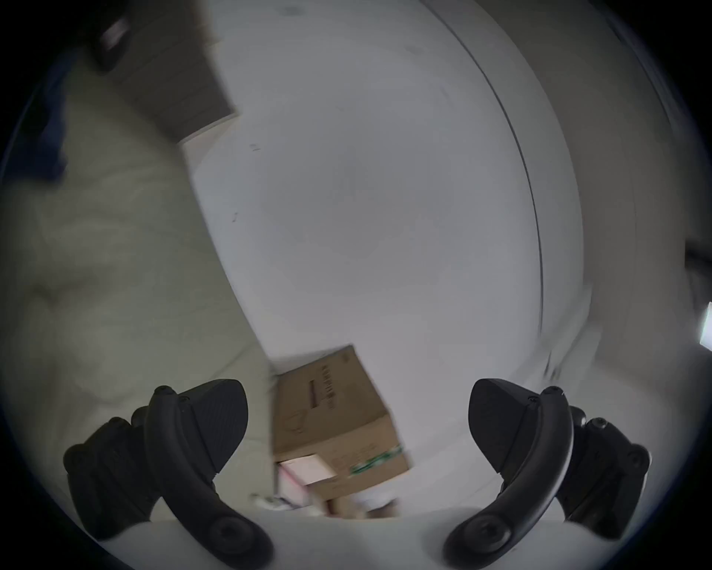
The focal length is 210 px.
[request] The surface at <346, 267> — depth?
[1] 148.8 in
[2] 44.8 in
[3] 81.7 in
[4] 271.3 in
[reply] 2
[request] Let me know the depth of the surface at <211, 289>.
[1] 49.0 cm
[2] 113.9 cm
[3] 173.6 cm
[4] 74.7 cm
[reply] 4
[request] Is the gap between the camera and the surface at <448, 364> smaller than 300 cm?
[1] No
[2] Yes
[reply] 2
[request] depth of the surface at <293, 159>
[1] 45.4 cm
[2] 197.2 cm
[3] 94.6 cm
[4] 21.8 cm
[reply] 3
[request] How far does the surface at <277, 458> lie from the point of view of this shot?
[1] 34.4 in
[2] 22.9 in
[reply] 2
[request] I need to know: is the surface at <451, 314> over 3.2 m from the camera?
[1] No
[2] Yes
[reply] 1
